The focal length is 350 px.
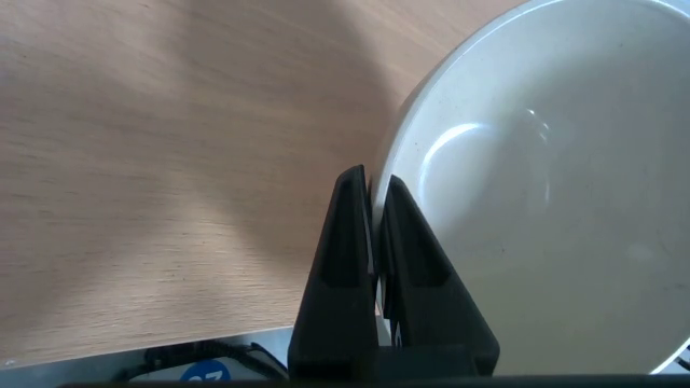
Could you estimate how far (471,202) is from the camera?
16.5 cm

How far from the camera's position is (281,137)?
0.476 feet

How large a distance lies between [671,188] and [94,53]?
0.706ft

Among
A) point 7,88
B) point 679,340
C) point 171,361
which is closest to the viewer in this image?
point 7,88

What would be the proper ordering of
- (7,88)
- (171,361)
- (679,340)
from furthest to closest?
(171,361) → (679,340) → (7,88)

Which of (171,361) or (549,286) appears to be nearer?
(549,286)

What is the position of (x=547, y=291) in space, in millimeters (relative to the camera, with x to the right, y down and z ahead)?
(92, 42, 157)

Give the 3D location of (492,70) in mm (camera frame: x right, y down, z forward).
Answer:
(55, -48, 131)

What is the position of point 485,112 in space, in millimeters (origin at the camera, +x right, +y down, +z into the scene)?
(60, -37, 150)

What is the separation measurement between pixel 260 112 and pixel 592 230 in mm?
155

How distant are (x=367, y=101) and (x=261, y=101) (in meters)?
0.059

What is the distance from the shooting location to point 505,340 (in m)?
0.149

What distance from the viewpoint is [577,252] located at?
159 mm

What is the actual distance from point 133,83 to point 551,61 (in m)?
0.149

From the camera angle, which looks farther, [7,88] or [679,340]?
[679,340]

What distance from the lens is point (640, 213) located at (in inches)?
5.83

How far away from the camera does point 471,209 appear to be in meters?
0.166

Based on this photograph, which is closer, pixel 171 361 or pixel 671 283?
pixel 671 283

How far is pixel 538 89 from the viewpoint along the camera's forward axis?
0.472ft

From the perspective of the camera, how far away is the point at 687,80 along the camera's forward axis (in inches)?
4.78

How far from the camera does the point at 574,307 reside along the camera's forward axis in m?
0.151

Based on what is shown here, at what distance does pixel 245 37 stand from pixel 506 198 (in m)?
0.136

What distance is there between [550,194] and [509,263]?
0.125ft
